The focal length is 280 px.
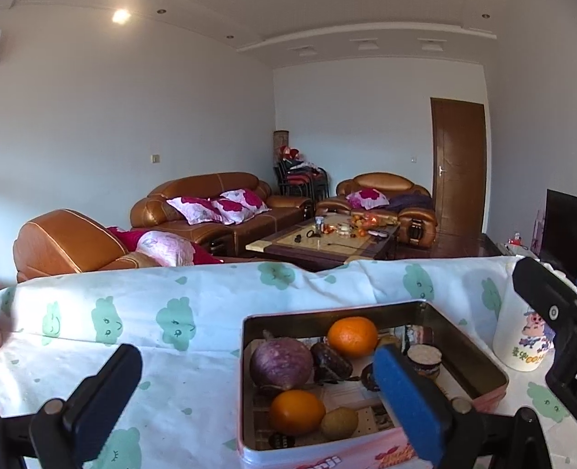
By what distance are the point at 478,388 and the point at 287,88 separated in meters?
5.079

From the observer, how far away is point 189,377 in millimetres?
224

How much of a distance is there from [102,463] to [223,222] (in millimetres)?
2452

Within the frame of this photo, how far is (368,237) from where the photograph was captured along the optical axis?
1943mm

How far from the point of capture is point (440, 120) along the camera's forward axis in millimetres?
3631

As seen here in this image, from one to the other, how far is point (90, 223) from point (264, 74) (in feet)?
13.788

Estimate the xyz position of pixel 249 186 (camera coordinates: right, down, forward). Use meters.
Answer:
(-0.500, -0.638, 3.639)

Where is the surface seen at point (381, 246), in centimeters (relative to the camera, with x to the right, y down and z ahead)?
(60.7, 6.7, 176.2)

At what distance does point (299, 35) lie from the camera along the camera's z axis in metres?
3.206

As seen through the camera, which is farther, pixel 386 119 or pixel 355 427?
pixel 386 119

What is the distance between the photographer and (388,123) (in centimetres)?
396.6

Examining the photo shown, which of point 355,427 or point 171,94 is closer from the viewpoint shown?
point 355,427

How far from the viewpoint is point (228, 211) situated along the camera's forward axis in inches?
106.04

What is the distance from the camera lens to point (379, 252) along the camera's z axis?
5.520 feet

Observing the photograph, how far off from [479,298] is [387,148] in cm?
422.5

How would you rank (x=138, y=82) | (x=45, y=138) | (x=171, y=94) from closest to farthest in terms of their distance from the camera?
(x=45, y=138) < (x=138, y=82) < (x=171, y=94)

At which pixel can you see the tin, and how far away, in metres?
(356,462), 0.121 metres

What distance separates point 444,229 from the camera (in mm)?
3953
